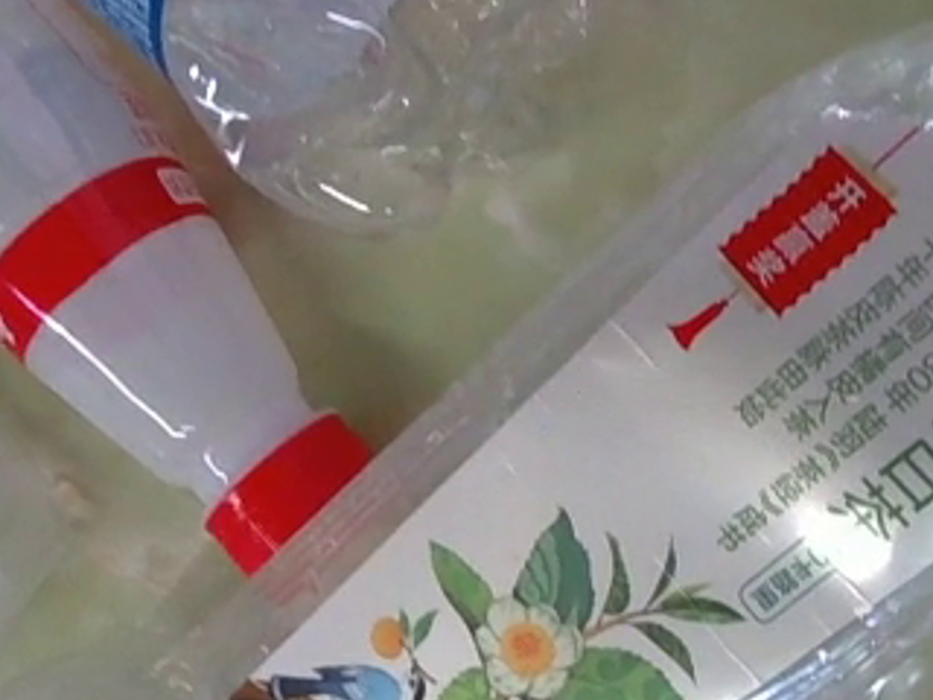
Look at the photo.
> Which way would a fan aimed from the flower label at [730, 438] at the red-capped bottle at [62, 237] push the air, left or right as seen by the camera?
Left.
> A time-of-flight sensor at the camera times light round trips. Which gives the longer round trip: the flower label at [730, 438] or the red-capped bottle at [62, 237]?
The red-capped bottle.
> Knock the flower label at [730, 438] into the red-capped bottle at [62, 237]: which way does the red-capped bottle at [62, 237] go on camera, left or right?
Left.
> Which would a lidar pulse from the camera bounce back from later: the flower label at [730, 438] or the red-capped bottle at [62, 237]?
The red-capped bottle.
